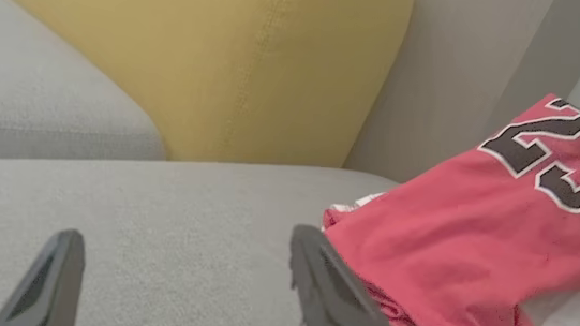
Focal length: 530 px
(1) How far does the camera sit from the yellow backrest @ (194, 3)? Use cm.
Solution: I'd estimate 72.4 centimetres.
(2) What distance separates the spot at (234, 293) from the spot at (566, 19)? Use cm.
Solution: I'd say 69.2 centimetres.
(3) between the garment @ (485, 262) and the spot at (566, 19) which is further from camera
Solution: The spot at (566, 19) is further away.
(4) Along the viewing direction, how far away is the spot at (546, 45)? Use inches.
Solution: About 31.7 inches from the camera.
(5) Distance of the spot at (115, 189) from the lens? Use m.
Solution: 0.384 metres.
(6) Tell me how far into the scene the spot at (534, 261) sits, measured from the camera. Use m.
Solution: About 0.366 metres.
